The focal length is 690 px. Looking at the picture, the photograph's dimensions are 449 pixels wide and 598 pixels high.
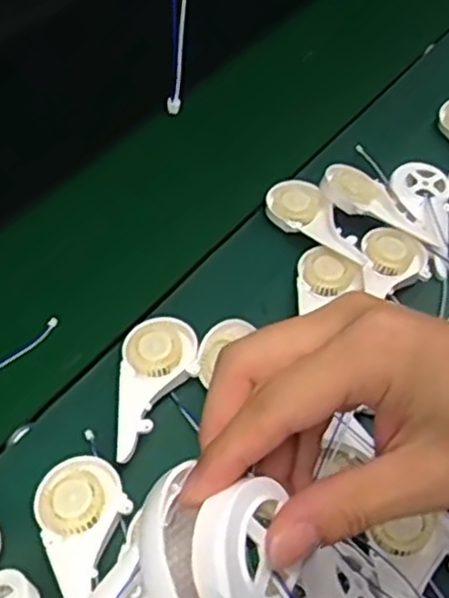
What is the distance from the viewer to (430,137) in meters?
0.540

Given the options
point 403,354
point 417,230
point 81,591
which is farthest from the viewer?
point 417,230

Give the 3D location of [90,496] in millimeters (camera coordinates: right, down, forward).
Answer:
(-70, 103, 373)

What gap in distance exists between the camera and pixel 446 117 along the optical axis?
540 millimetres

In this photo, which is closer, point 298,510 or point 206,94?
point 298,510

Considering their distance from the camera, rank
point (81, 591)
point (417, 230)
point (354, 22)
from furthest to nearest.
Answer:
point (354, 22)
point (417, 230)
point (81, 591)

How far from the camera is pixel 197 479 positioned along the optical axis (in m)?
0.222

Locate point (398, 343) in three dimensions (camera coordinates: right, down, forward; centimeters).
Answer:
(5.4, 1.4, 21.6)

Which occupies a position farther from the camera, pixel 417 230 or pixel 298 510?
pixel 417 230

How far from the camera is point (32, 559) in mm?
357

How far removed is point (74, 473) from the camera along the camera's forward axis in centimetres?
37.8

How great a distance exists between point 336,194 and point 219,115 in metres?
0.445

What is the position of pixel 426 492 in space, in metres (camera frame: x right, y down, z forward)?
(0.065, 0.062, 0.228)

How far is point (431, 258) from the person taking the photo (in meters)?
0.468

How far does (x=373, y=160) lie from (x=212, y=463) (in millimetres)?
357

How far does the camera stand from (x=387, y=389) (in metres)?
0.218

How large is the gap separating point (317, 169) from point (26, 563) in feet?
1.070

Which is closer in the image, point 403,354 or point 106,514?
point 403,354

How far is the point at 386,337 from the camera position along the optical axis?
0.216 metres

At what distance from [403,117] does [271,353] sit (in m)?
0.378

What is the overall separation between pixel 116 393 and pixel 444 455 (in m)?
0.224

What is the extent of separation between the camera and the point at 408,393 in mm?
219
